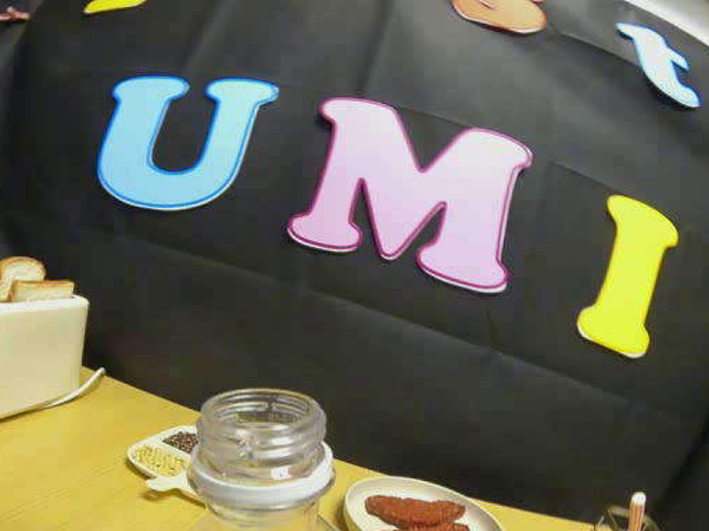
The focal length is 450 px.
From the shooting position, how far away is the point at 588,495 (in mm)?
582

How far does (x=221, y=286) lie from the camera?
0.67 meters

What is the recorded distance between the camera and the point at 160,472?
0.37 metres

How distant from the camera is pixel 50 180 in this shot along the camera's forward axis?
739 mm

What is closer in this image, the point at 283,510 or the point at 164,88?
the point at 283,510

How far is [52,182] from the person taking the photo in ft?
2.42

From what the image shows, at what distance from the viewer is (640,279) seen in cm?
62.8

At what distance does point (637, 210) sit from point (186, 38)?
0.86 metres

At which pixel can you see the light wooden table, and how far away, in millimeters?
(24,509), 245 millimeters

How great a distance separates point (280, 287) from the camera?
2.171ft

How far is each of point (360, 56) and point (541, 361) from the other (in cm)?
61.9

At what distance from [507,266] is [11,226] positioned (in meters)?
0.92

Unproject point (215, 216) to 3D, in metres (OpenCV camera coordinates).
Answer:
(-0.211, -0.093, 0.685)

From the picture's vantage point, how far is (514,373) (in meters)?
0.62

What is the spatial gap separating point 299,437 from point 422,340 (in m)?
0.56

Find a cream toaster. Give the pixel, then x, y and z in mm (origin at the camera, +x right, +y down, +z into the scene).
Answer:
[9, 352], at (-389, 94, 398)

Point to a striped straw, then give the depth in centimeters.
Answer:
[638, 519], 30.6 centimeters

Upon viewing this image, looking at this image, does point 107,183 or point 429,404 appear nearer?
point 429,404

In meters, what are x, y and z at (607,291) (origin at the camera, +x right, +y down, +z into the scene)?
(0.393, 0.022, 0.628)

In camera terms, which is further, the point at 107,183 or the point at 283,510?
the point at 107,183
